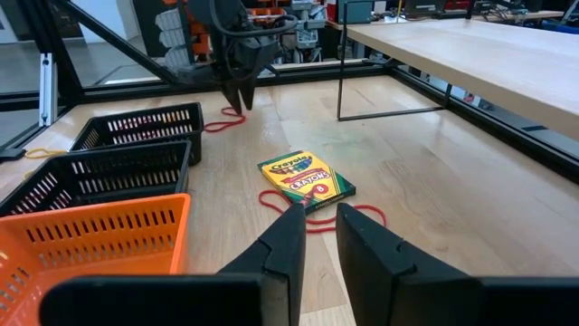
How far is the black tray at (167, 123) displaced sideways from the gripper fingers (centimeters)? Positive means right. -20.1
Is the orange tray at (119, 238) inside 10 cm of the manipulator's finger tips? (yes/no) No
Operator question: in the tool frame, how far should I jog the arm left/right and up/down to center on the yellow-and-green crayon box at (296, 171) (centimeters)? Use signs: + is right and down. [-0.4, 7.8]
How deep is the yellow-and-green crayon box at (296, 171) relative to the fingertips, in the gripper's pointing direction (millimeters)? 235
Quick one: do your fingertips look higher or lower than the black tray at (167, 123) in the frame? Lower
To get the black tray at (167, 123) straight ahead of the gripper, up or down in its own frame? down
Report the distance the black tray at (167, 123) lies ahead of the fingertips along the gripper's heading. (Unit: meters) 0.347
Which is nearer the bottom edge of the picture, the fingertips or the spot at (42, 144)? The fingertips
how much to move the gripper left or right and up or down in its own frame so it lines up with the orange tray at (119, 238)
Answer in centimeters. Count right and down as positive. [-16.0, 9.4]
